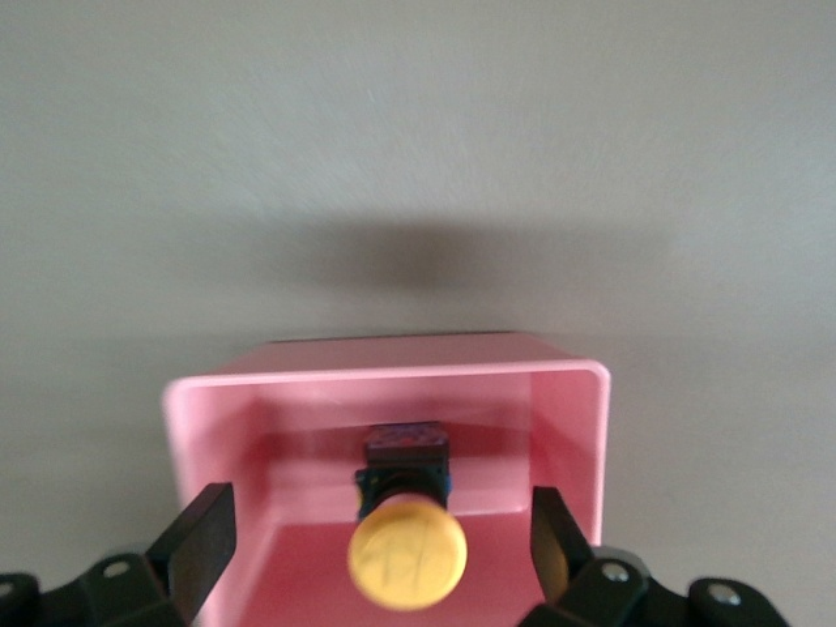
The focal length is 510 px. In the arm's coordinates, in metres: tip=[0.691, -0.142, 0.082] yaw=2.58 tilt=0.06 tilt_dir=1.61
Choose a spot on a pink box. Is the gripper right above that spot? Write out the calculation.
Pink box: pixel (393, 372)
Spot straight below the gripper: (391, 410)
Error right in the image ≈ 0.003 m
Error up in the image ≈ 0.038 m
Image right, in the arm's axes = (cos(yaw), sin(yaw)) = (cos(2.58), sin(2.58)) = (-0.846, 0.533)
Image up, in the arm's axes = (-sin(yaw), cos(yaw)) = (-0.533, -0.846)
Move = error right × image right + error up × image up = 0.003 × (-0.846, 0.533) + 0.038 × (-0.533, -0.846) = (-0.023, -0.031) m
Goal = tip + move = (0.691, -0.142) + (-0.023, -0.031) = (0.668, -0.173) m
Length of the move = √((-0.023)² + (-0.031)²) = 0.039 m
Lined up (within 0.02 m)? 0.039 ≥ 0.02, so no
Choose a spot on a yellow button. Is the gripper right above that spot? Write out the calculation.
Yellow button: pixel (406, 553)
Spot straight below the gripper: (391, 410)
Error right in the image ≈ 0.006 m
Error up in the image ≈ -0.017 m
Image right, in the arm's axes = (cos(yaw), sin(yaw)) = (cos(2.58), sin(2.58)) = (-0.846, 0.533)
Image up, in the arm's axes = (-sin(yaw), cos(yaw)) = (-0.533, -0.846)
Move = error right × image right + error up × image up = 0.006 × (-0.846, 0.533) + (-0.017) × (-0.533, -0.846) = (0.004, 0.018) m
Goal = tip + move = (0.691, -0.142) + (0.004, 0.018) = (0.695, -0.124) m
Length of the move = √(0.004² + 0.018²) = 0.018 m
Lined up (within 0.02 m)? 0.018 < 0.02, so yes
